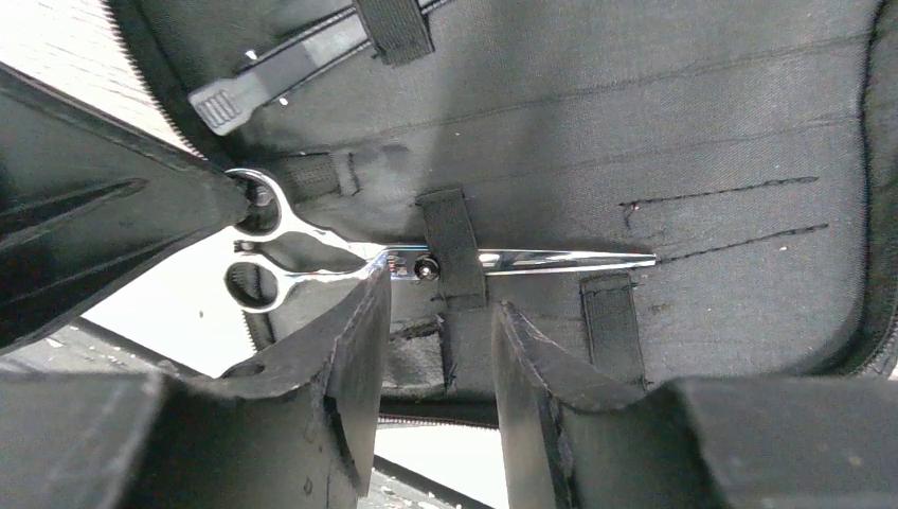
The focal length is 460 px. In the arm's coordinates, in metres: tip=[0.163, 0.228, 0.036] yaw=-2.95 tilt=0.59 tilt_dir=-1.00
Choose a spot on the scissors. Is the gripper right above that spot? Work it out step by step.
Scissors: pixel (410, 260)
Spot straight below the gripper: (458, 280)
Gap right in the picture ≈ -0.018 m
Gap up in the picture ≈ 0.007 m
Picture right, in the arm's axes = (cos(yaw), sin(yaw)) = (cos(-2.95), sin(-2.95)) = (-0.982, -0.190)
Picture up, in the arm's axes = (-sin(yaw), cos(yaw)) = (0.190, -0.982)
Move = gap right × picture right + gap up × picture up = -0.018 × (-0.982, -0.190) + 0.007 × (0.190, -0.982) = (0.019, -0.003) m
Target = tip + move = (0.163, 0.228) + (0.019, -0.003) = (0.182, 0.225) m
Length of the move = √(0.019² + (-0.003)²) = 0.019 m
Lined up (within 0.02 m)? 0.019 < 0.02, so yes
